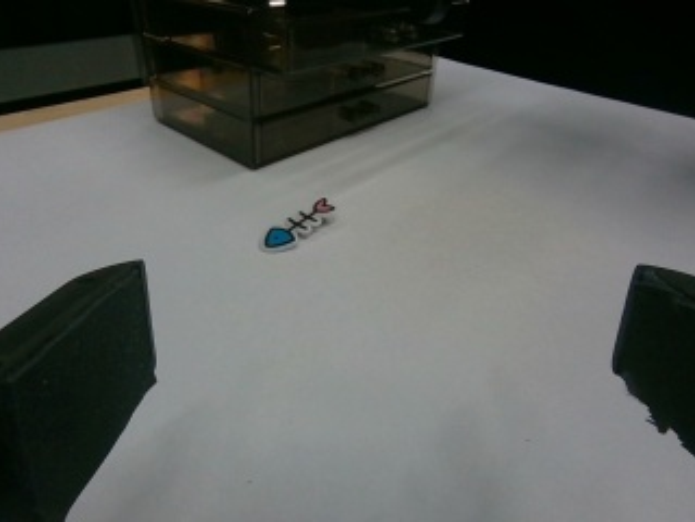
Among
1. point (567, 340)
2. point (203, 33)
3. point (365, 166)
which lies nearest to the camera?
point (567, 340)

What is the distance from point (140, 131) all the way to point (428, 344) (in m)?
0.303

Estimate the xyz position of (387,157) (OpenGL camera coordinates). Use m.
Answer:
(0.032, 0.082, -0.375)

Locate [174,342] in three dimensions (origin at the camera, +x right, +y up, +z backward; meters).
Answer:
(-0.075, -0.035, -0.203)

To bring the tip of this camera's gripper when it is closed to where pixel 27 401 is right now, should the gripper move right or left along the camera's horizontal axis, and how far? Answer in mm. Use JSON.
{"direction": "left", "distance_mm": 46}

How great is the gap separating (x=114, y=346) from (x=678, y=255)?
324 millimetres

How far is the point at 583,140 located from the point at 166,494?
440 millimetres

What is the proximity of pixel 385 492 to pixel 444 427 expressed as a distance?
0.036m

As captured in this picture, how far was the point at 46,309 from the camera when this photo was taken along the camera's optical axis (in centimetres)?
6.8

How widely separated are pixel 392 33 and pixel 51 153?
0.280 m

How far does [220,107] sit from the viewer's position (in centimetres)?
33.5

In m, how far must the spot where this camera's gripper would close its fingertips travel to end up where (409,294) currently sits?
0.130

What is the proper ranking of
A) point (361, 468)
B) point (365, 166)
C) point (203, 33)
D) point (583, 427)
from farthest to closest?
1. point (365, 166)
2. point (203, 33)
3. point (583, 427)
4. point (361, 468)

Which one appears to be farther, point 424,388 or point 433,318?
point 433,318

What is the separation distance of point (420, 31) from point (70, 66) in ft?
5.270

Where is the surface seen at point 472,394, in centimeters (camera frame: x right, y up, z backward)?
(5.1, -5.5, -19.3)

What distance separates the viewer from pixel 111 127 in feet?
1.266

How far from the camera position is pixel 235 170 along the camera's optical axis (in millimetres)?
338

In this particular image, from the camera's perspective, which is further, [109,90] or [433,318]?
[109,90]

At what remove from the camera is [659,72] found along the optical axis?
607 mm

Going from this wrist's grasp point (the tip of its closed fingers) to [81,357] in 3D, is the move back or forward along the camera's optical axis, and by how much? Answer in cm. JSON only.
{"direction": "back", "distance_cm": 4.8}

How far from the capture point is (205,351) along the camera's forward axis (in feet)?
0.658

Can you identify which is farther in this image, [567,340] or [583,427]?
[567,340]

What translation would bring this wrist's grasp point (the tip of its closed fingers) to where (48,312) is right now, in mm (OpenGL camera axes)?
(-51, 0, 47)

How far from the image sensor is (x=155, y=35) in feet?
1.155

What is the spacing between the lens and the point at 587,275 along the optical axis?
267 mm

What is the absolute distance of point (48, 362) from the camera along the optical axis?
6.0 cm
